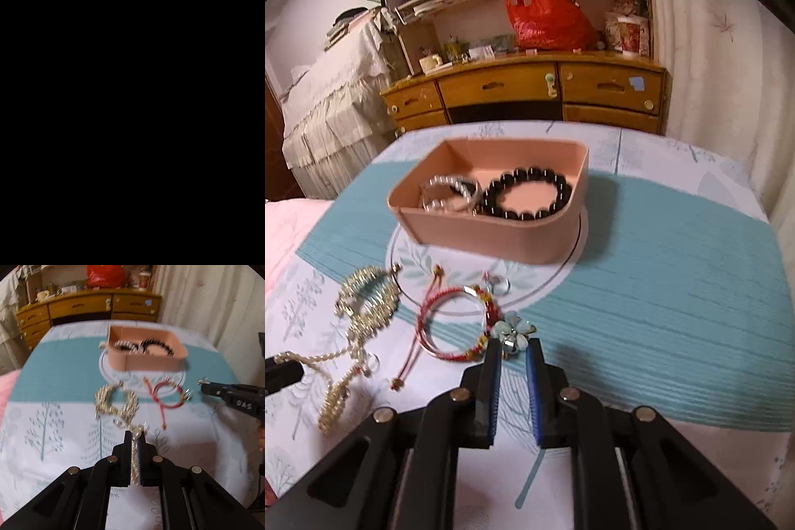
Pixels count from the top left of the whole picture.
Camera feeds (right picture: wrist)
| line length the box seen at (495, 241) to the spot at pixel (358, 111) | 1291 mm |
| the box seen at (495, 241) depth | 188 mm |
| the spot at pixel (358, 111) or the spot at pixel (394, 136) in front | the spot at pixel (358, 111) |
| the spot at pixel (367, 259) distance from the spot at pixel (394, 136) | 1223 mm |
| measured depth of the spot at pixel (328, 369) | 159 mm |
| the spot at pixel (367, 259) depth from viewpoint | 233 mm |
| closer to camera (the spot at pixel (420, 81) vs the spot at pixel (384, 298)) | the spot at pixel (384, 298) |
